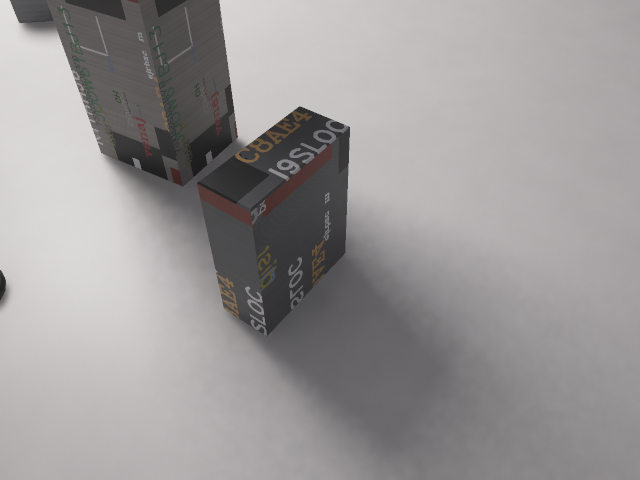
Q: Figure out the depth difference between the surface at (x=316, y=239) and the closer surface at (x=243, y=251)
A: about 3.8 cm
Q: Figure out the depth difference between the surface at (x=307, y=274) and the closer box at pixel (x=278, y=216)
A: about 5.2 cm
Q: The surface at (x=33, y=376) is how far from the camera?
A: about 27.4 cm
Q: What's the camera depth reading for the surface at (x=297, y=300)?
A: about 30.0 cm
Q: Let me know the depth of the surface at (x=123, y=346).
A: about 28.5 cm
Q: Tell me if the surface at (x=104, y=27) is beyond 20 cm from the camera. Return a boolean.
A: true
